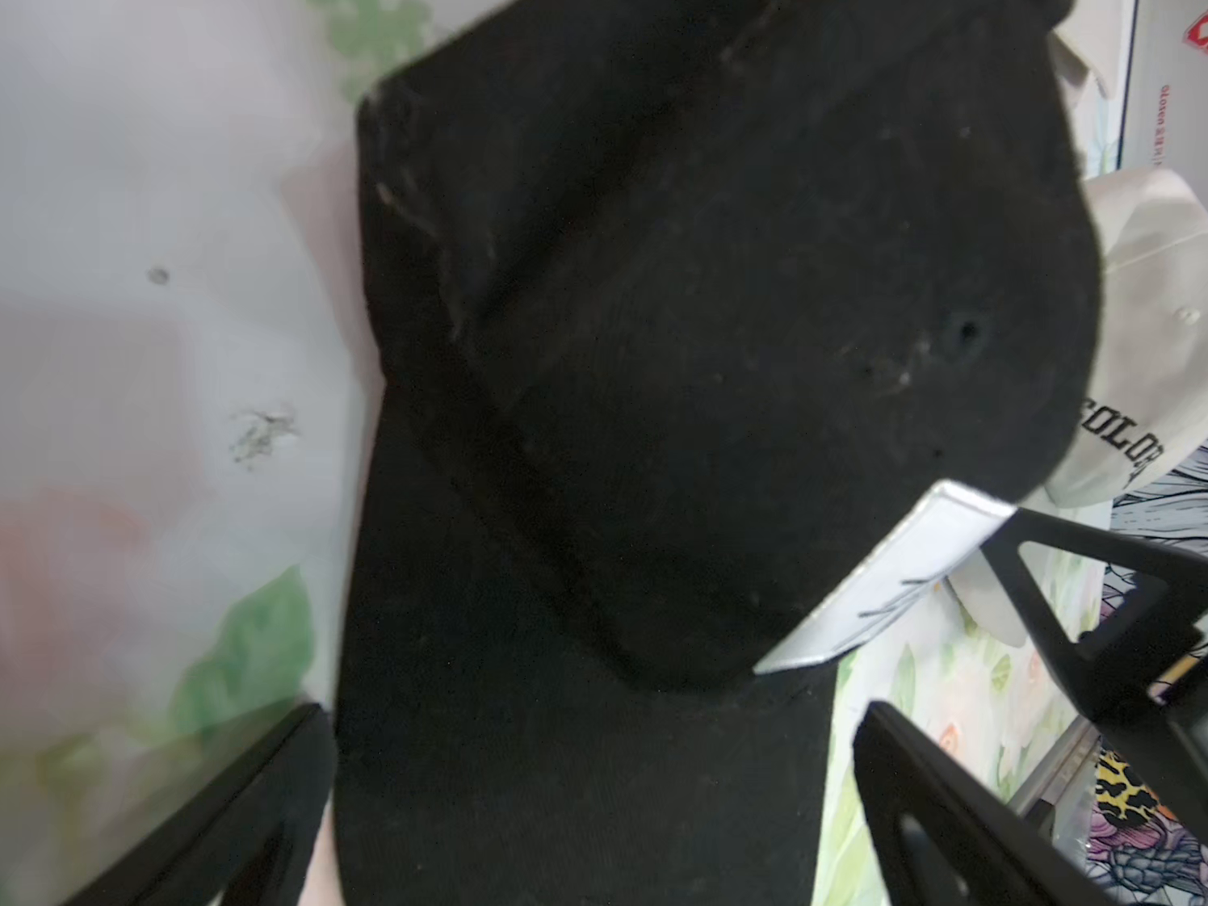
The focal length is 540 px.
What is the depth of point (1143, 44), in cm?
38.3
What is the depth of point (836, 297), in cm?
7.4
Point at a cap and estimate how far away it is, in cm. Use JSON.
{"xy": [731, 287], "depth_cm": 7.3}
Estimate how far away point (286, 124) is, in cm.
8.7
